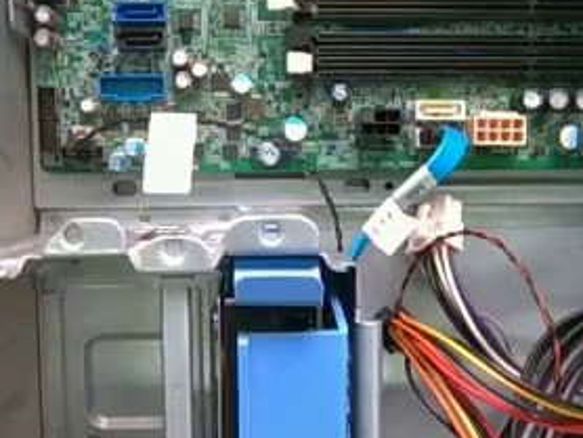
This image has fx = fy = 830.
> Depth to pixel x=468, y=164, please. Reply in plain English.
From where the picture was taken, pixel x=468, y=164 is about 29.8cm away.
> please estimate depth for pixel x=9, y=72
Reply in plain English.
Pixel x=9, y=72 is at a depth of 26.6cm.
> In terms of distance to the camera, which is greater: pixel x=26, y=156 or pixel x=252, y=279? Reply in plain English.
Of pixel x=26, y=156 and pixel x=252, y=279, the one with the larger depth is pixel x=26, y=156.
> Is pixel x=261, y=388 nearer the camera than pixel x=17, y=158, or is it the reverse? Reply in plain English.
Of the two, pixel x=261, y=388 and pixel x=17, y=158, the one nearest the camera is pixel x=261, y=388.
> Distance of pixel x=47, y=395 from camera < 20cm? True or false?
false
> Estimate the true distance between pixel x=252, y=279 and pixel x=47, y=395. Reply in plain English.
The straight-line distance between pixel x=252, y=279 and pixel x=47, y=395 is 18.5cm.
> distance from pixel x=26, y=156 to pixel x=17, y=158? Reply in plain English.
Taking depth into account, pixel x=26, y=156 and pixel x=17, y=158 are 1.2cm apart.
